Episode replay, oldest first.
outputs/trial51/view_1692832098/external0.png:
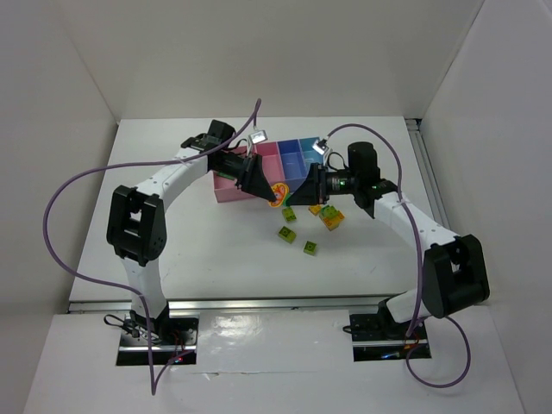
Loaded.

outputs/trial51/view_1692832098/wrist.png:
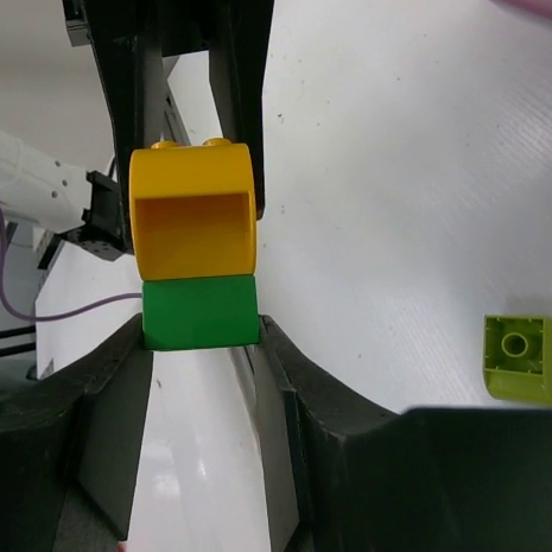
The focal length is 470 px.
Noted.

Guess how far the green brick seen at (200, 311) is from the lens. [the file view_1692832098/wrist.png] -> 128 millimeters
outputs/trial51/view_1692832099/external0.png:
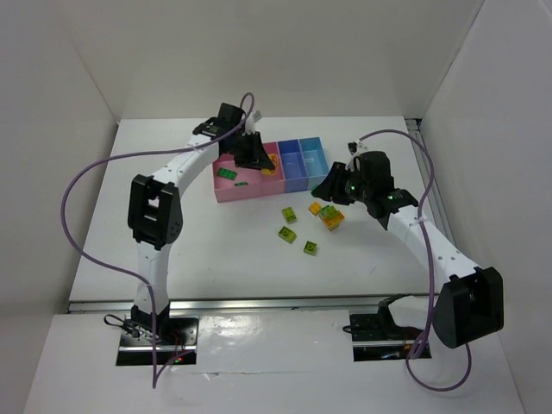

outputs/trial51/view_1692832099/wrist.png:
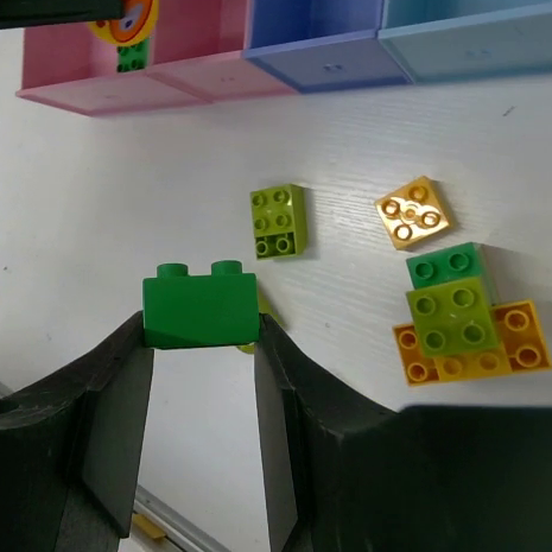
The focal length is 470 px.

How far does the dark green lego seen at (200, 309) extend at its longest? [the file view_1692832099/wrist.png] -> 33 millimeters
